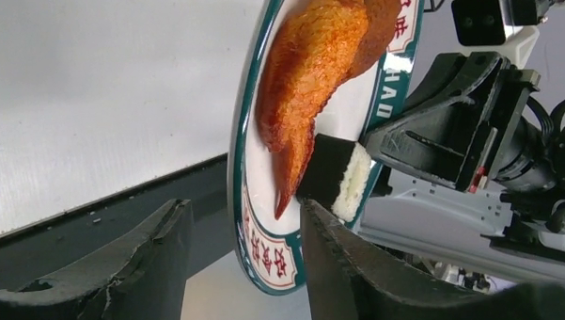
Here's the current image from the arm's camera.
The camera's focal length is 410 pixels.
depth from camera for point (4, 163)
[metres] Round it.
0.29 metres, roughly.
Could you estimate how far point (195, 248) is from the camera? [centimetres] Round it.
Point (195, 248) sits about 49 centimetres away.
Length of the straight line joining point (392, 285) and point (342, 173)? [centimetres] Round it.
It's about 15 centimetres.
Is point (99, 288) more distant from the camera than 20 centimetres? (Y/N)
N
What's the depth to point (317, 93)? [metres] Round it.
Around 0.16 metres.
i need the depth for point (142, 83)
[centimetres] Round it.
It's 38 centimetres away.
